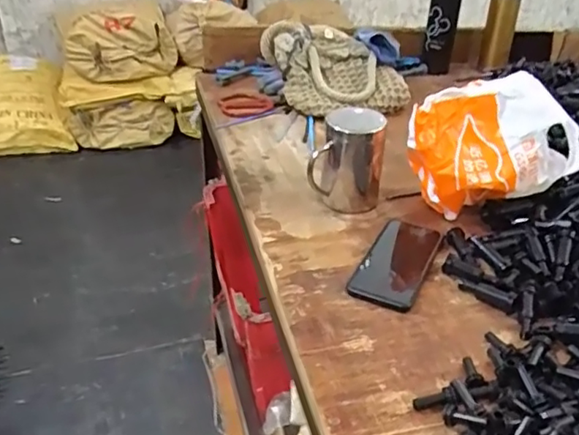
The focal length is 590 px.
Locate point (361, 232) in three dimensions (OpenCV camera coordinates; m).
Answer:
(0.092, 0.019, 0.735)

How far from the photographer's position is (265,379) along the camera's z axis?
1176 mm

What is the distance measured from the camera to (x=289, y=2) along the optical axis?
2524 millimetres

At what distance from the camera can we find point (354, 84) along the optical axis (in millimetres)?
1077

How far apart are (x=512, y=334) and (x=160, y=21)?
2.031 m

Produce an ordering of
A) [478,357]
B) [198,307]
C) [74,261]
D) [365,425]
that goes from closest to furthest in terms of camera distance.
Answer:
1. [365,425]
2. [478,357]
3. [198,307]
4. [74,261]

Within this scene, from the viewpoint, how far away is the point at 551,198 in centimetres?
73.1

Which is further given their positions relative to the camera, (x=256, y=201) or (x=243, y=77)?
(x=243, y=77)

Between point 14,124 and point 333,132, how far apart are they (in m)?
1.875

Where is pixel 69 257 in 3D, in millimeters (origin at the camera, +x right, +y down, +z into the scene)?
(-668, 124, 1869)

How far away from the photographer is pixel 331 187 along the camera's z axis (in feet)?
2.564

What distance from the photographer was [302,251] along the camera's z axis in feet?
2.286

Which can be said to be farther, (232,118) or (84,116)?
(84,116)

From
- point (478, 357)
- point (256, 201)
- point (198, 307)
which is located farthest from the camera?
point (198, 307)

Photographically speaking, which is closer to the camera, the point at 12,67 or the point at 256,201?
the point at 256,201

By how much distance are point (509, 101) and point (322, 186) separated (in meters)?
0.260

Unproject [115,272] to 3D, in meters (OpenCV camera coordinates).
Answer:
(-0.515, 0.166, 1.799)

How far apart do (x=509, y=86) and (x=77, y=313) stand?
137.3 centimetres

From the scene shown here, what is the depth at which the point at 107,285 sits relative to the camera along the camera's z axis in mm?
1770

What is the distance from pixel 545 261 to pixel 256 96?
1.975ft

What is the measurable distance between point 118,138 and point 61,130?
0.202 meters

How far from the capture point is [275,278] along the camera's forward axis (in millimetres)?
654

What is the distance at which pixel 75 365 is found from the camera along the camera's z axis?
1485 mm
